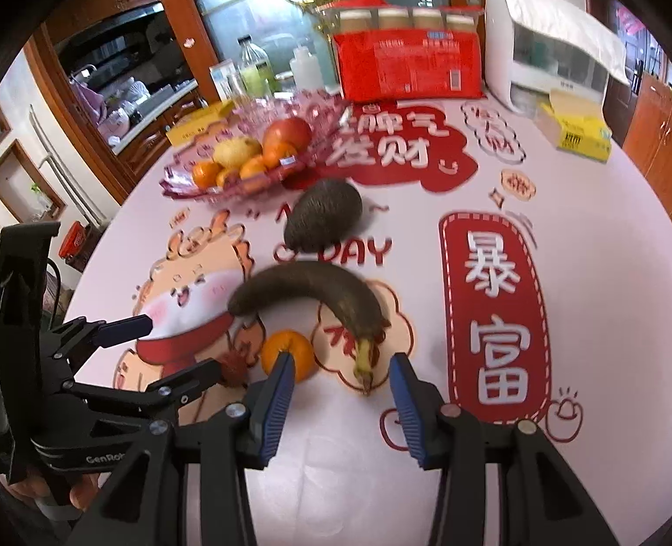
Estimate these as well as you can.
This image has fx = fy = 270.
Compare the red panel at (x=498, y=324) with the avocado at (x=323, y=215): which one is closer to the camera?
=> the red panel
Compare the spot at pixel (x=414, y=238) with the spot at pixel (x=205, y=155): which one is closer to the camera?
=> the spot at pixel (x=414, y=238)
Compare the spot at pixel (x=304, y=430) with the red cloud at (x=385, y=162): which one is closer to the camera?
=> the spot at pixel (x=304, y=430)
Compare the spot at pixel (x=296, y=70) with the spot at pixel (x=369, y=509): which one is closer to the camera?
=> the spot at pixel (x=369, y=509)
Compare the spot at pixel (x=292, y=236) with the spot at pixel (x=310, y=484): which one is closer to the camera?
=> the spot at pixel (x=310, y=484)
I want to know how far the spot at pixel (x=414, y=238) is from the spot at pixel (x=292, y=236).
=> 11.4 cm
